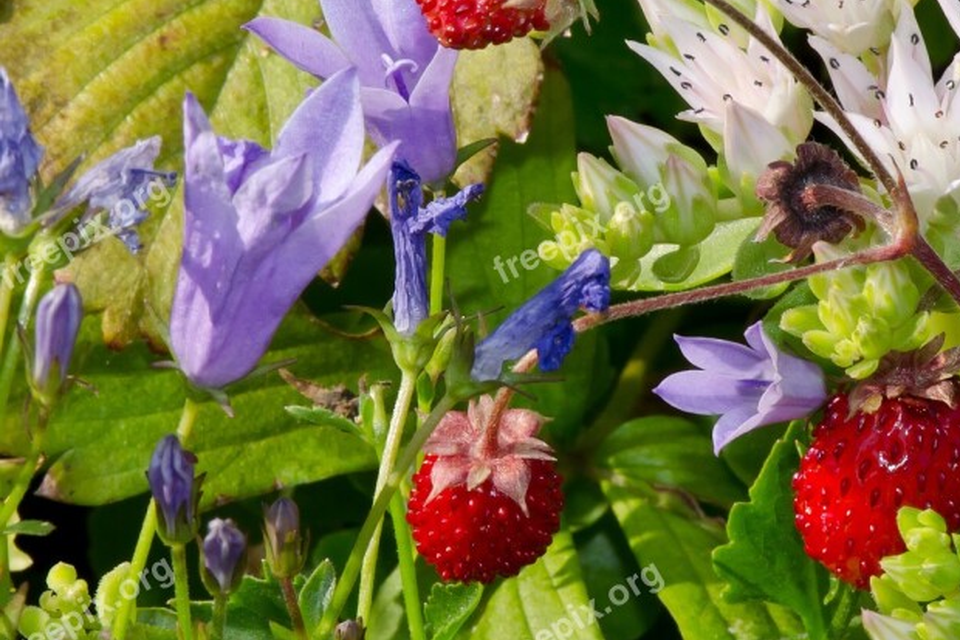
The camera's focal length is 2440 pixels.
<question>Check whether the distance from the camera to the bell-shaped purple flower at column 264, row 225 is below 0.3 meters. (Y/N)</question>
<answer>Y.</answer>
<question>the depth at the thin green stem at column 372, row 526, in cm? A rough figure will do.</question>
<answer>15</answer>
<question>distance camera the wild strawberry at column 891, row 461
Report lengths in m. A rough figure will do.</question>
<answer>0.16</answer>
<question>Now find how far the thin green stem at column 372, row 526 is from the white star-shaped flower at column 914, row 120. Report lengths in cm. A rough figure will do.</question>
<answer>5</answer>
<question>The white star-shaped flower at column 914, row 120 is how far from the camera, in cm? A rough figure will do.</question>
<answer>16</answer>
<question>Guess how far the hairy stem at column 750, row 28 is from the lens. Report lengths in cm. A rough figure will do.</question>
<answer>15</answer>
